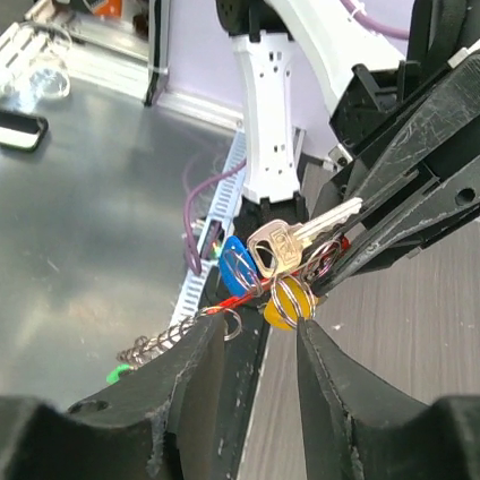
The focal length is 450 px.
Q: gripper axis vs the blue tag: inside 1.1 cm? True or false?
A: False
Q: In the direction the gripper is pointing, how far off is the blue tag? A rough figure will do.
A: 5 cm
Q: The gripper needs to line up with the silver key; what side-to-side move does that take? A rough figure will do.
A: Right: 1 cm
